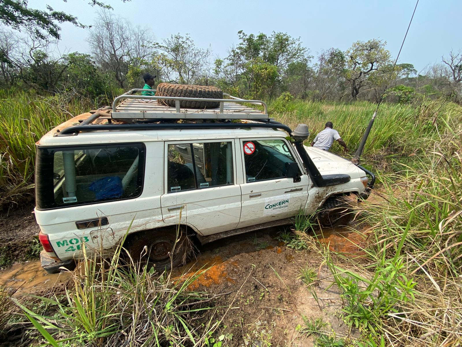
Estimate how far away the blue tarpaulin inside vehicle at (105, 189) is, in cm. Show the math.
Edge pixels: (88, 187), (122, 187)
Physical size ≈ 32.6 cm
Size in the image = 122 - 88 = 34 px
Focal length ≈ 200 px
Depth = focal length × physical size / size in the image = 200 × 32.6 / 34 = 191.8 cm
